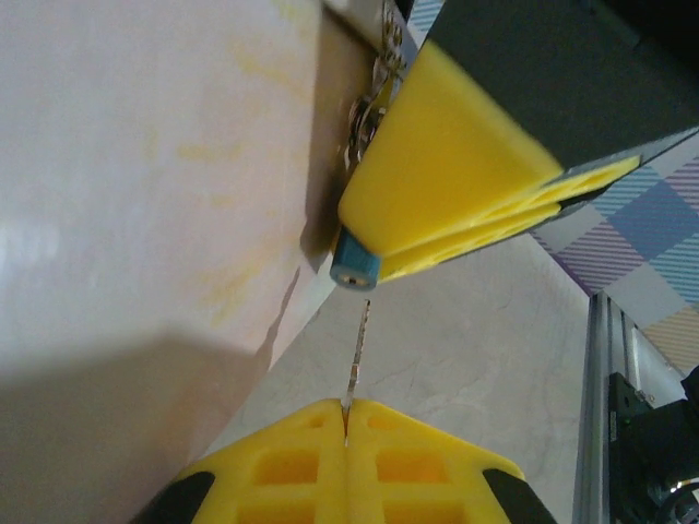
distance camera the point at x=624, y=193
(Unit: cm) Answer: The camera is 62.1cm from the point at x=624, y=193.
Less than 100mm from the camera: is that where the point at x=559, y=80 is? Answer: Yes
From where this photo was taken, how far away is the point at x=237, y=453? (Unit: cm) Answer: It's 6.9cm away.
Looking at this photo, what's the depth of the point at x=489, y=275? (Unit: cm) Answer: Depth: 47.1cm.
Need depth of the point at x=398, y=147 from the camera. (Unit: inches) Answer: I'd estimate 3.2in.
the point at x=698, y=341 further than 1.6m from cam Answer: No
